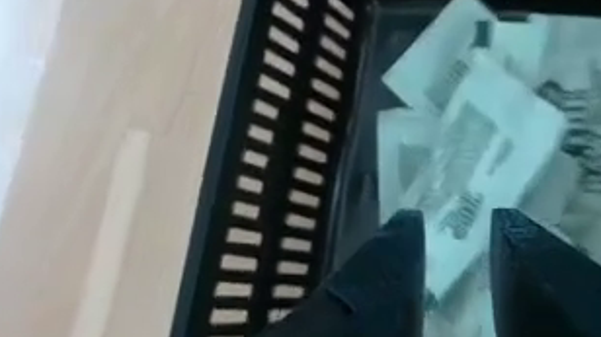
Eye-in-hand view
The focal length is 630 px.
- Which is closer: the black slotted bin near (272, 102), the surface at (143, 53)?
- The black slotted bin near (272, 102).
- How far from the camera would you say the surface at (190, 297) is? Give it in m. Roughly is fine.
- 0.16 meters.
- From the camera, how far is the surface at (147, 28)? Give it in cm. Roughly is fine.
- 25 centimeters.
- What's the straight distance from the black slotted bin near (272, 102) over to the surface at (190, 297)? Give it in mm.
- 56 millimeters.
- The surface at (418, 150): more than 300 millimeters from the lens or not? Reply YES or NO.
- NO.
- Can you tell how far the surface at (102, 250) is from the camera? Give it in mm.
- 238 millimeters.
